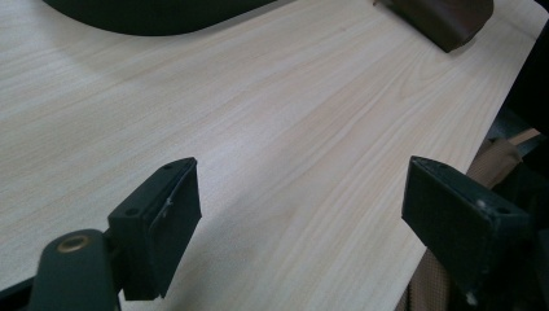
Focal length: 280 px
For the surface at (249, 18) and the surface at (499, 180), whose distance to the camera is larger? the surface at (499, 180)
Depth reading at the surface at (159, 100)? 16 cm
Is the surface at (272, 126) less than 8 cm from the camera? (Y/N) N
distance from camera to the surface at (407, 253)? 16 cm
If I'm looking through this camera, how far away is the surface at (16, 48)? 15 cm
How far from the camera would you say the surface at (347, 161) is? 18 cm
